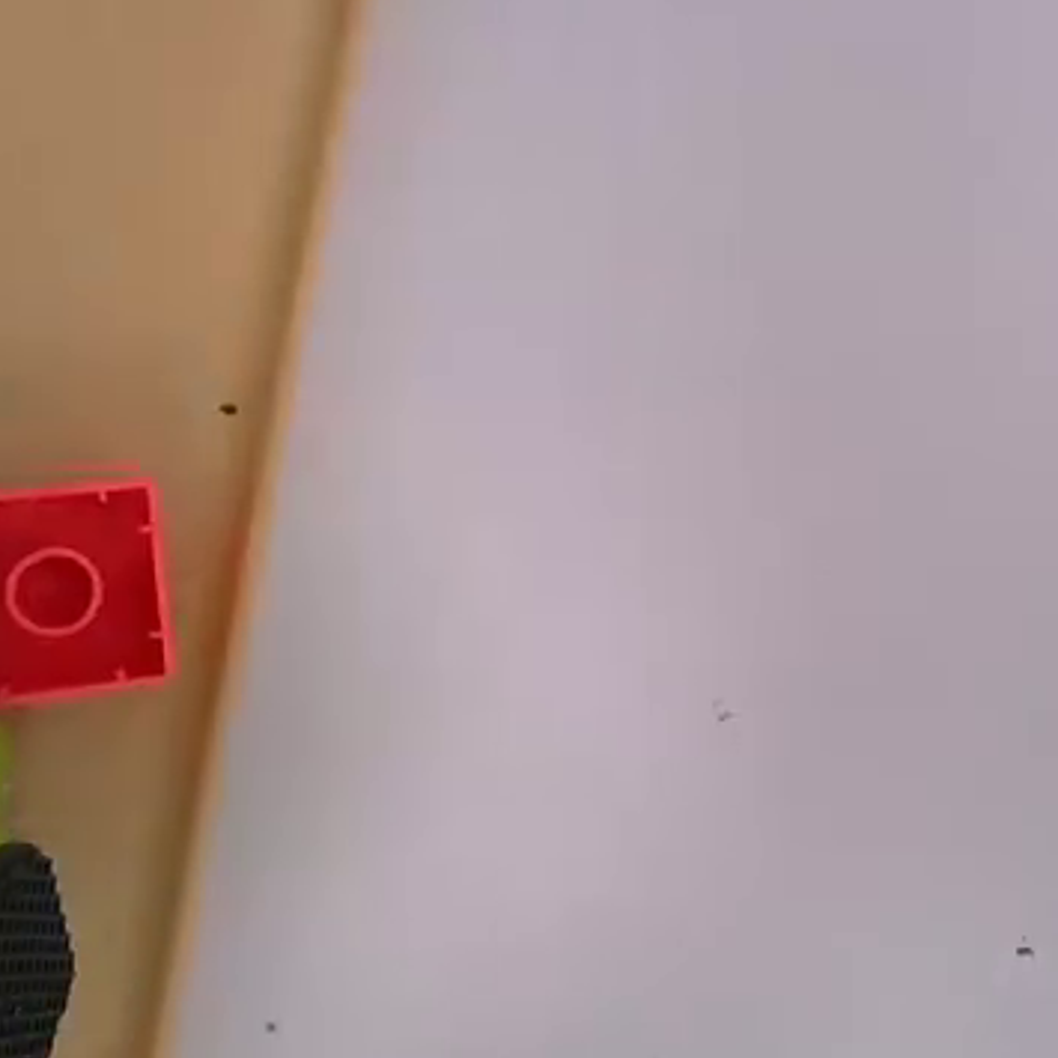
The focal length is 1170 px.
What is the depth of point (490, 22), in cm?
23.2
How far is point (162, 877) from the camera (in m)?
0.197
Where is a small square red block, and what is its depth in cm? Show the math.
Location: (46, 576)
Opposite edges: (39, 493), (61, 695)
Size in pixels = √((61 − 39)² + (695 − 493)²) = 203 px
Physical size ≈ 3.1 cm
Depth = focal length × physical size ÷ size in pixels = 1170 × 3.1 ÷ 203 = 17.9 cm
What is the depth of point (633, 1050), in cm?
23.0
